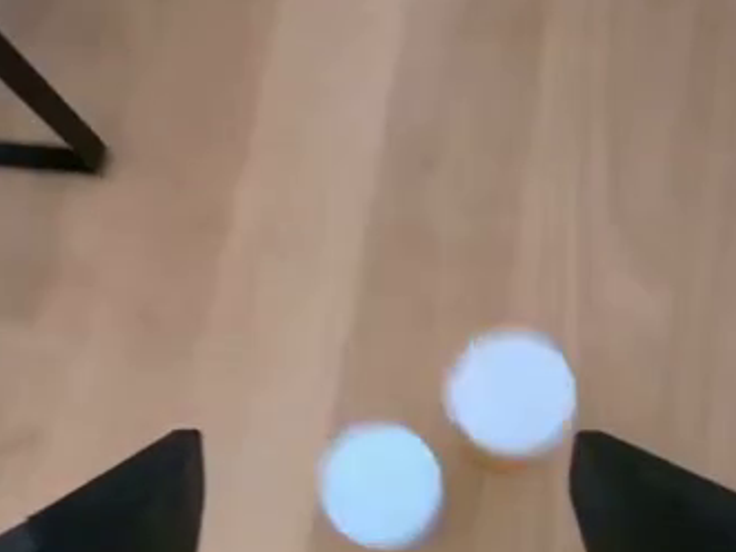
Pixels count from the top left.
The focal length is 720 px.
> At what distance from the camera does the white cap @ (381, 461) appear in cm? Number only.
15.2
